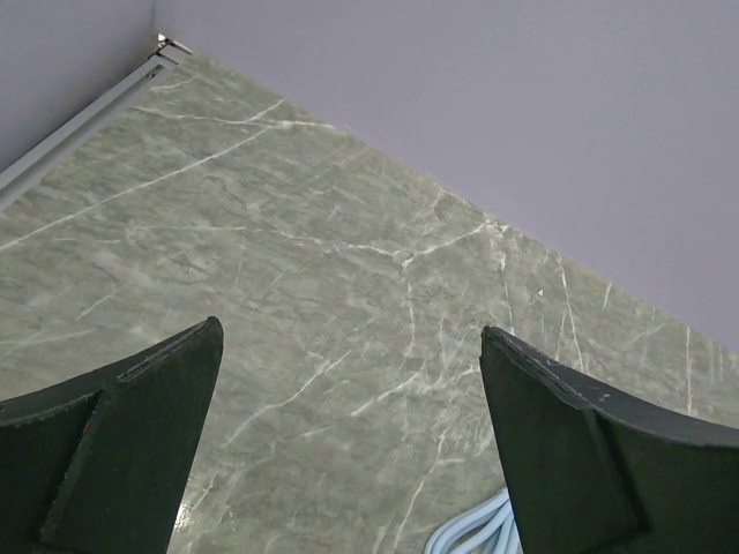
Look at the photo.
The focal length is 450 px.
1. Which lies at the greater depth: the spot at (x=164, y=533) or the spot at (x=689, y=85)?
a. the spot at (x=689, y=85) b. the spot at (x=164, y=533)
a
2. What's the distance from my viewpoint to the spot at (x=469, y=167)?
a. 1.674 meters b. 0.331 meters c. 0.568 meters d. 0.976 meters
c
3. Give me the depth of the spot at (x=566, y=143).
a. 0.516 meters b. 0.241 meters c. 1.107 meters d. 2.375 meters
a
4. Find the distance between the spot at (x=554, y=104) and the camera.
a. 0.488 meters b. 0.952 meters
a
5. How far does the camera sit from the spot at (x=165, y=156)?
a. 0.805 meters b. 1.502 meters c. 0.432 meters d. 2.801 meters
c
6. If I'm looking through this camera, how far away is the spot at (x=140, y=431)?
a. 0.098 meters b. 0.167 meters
a
